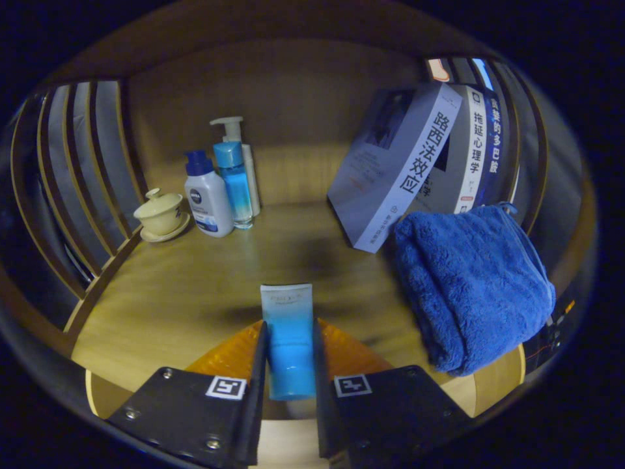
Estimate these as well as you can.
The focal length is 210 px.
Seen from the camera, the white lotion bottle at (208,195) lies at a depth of 9 in.
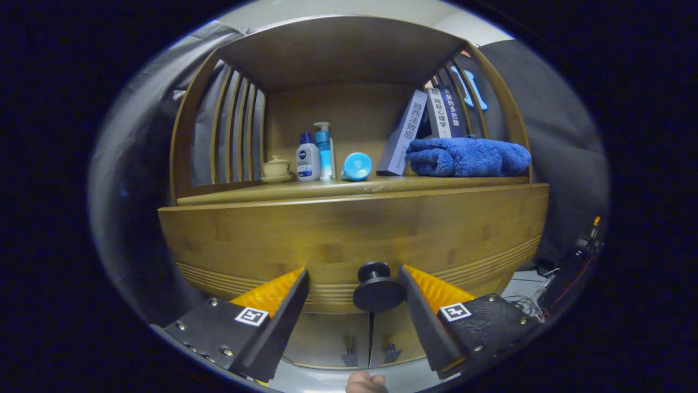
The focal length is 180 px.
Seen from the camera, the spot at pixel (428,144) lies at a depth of 9 in.
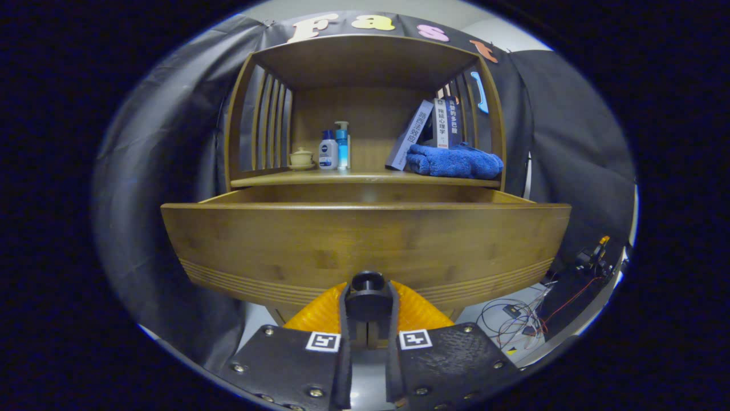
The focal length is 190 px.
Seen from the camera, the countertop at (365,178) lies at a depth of 11 in.
